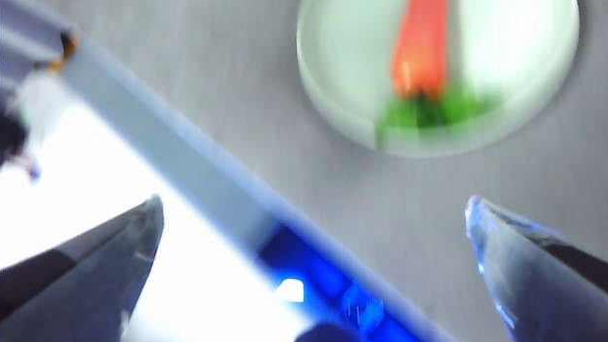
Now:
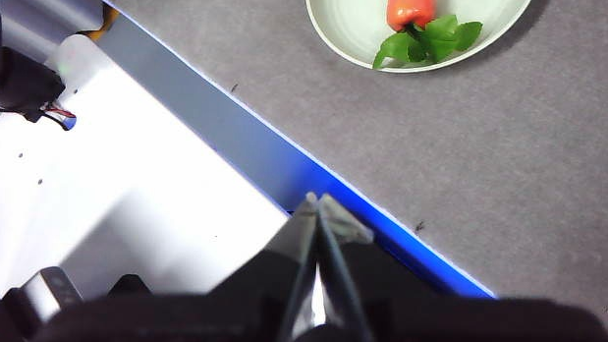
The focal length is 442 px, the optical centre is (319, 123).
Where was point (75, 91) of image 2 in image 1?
[40, 137]
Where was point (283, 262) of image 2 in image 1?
on the gripper
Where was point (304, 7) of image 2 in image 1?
[294, 54]
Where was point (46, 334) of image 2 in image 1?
on the gripper
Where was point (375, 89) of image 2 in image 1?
[376, 158]
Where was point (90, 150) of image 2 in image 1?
[57, 207]
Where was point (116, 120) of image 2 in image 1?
[85, 173]
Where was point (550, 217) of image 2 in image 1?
hidden
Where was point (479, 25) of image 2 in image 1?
[498, 92]
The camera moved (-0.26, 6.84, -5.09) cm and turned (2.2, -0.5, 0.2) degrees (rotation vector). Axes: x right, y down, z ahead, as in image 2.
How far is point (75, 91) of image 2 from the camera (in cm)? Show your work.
Same point in image 1: (40, 137)
Lens distortion: small
Without the rotation = (40, 137) rotated by (-2.2, 0.5, -0.2) degrees = (45, 155)
Parallax in y = 155 − 91 = 64 px
Pixels from centre = 155 − 123 = 32 px
Depth = (focal length × move down − pixels from centre × move ahead) ÷ parallax = (442 × 6.84 − 32 × (-5.09)) ÷ 64 = (3023.28 − (-162.88)) ÷ 64 = 3186.16 ÷ 64 = 49.8 cm
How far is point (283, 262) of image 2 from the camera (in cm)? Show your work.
Same point in image 1: it moves with the camera, so can't triangulate
Depth by eye ≈ 9.1 cm
